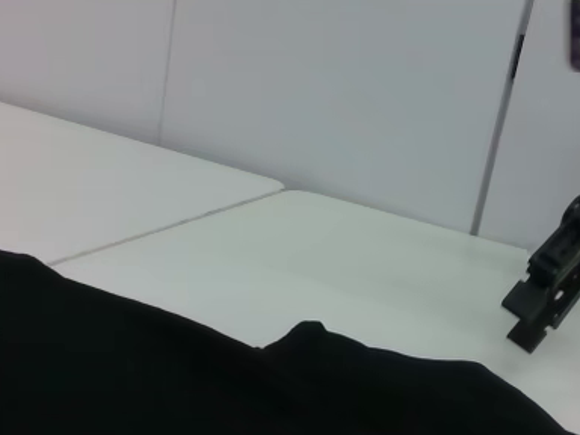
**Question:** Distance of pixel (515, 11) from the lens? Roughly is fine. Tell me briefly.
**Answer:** Close to 830 mm.

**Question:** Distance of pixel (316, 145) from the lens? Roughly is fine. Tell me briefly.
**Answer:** Close to 937 mm.

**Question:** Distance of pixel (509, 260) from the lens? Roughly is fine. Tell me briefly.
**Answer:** Close to 813 mm.

